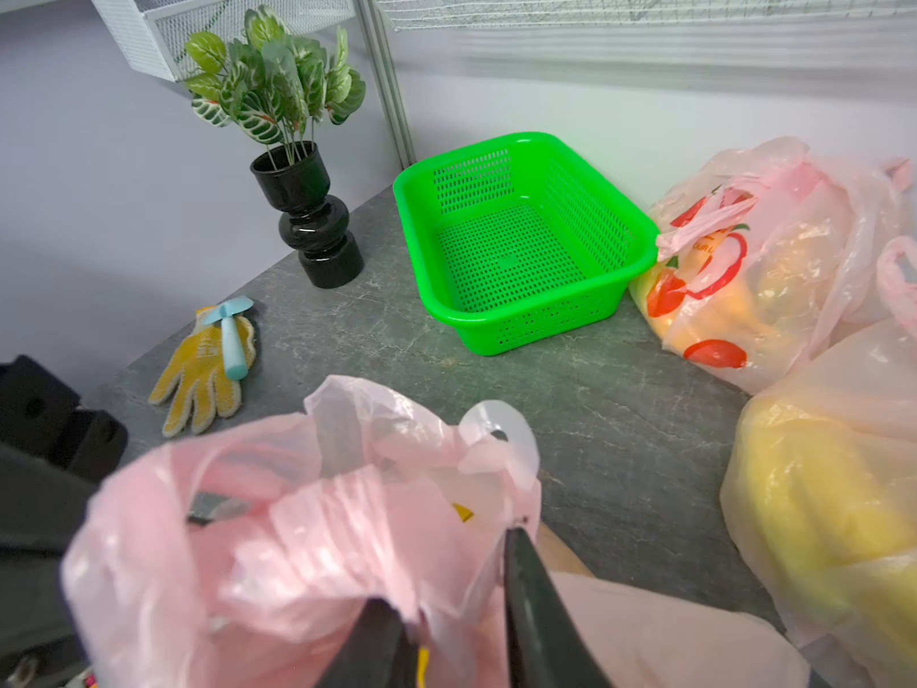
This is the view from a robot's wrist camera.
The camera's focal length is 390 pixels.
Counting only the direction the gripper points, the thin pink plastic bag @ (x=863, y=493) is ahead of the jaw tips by 10.4cm.
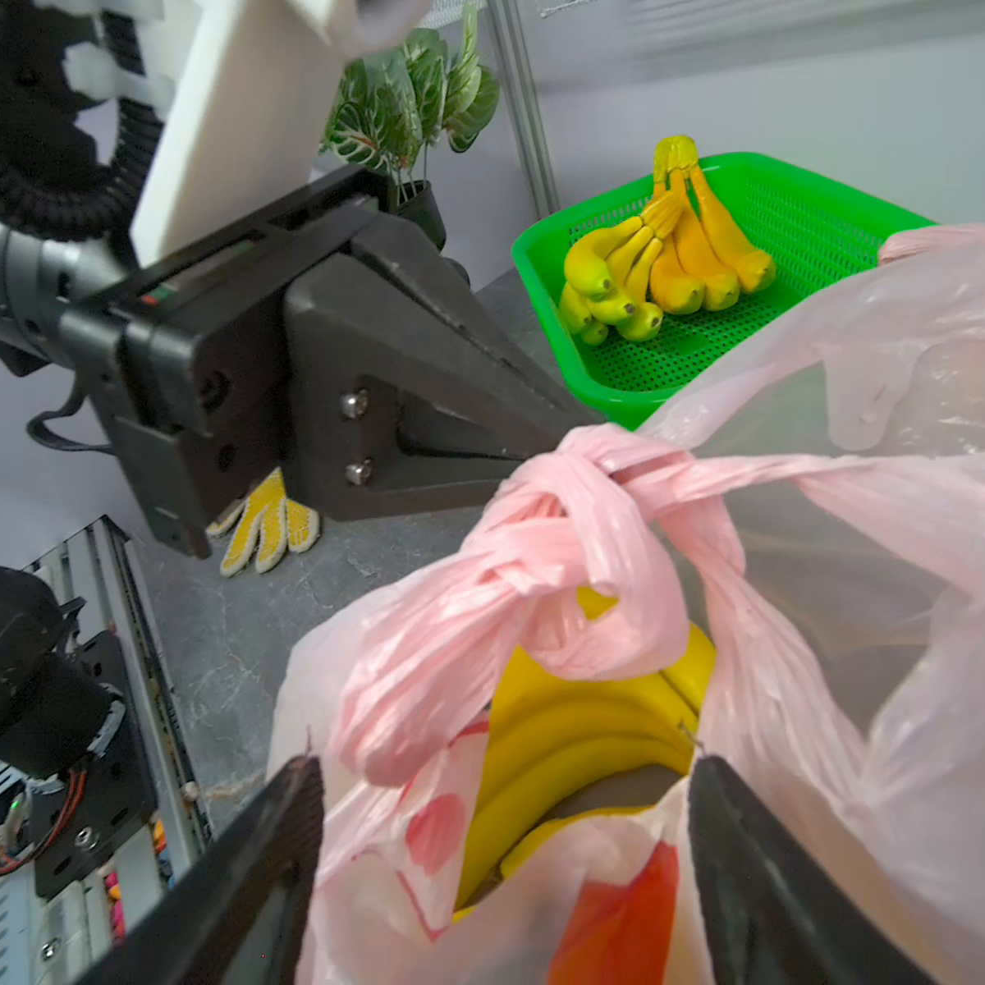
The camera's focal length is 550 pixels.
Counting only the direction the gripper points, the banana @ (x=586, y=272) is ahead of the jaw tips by 43.7cm.
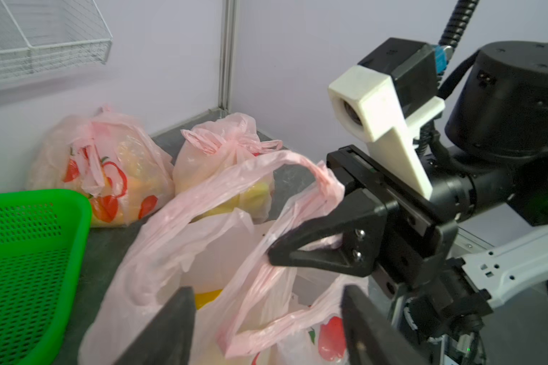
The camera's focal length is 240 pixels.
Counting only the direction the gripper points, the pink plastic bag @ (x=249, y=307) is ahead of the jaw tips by 4.0cm.
